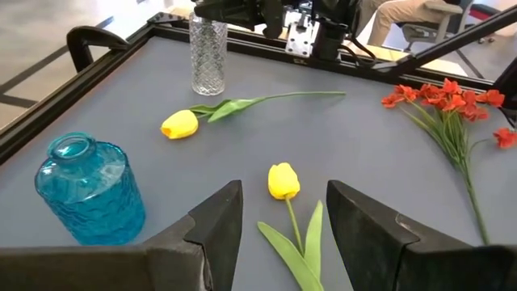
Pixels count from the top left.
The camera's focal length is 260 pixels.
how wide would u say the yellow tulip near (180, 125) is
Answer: 4.6 cm
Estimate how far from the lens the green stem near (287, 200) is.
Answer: 29.3 cm
